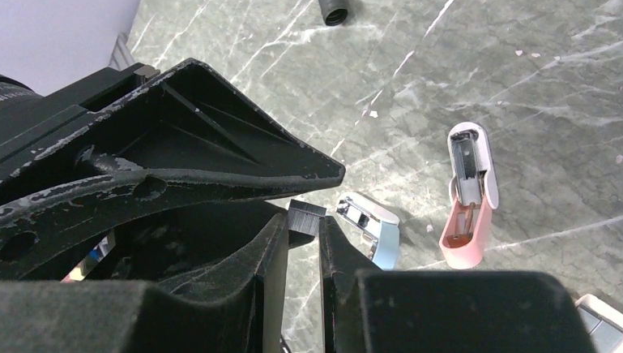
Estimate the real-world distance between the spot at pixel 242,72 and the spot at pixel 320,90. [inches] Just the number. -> 5.2
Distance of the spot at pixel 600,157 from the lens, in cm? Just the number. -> 21.4
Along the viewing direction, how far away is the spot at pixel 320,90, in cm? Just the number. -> 36.0
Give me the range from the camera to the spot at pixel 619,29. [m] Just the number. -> 0.208
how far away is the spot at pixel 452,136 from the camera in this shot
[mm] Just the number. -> 261
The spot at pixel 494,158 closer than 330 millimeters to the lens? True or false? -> True
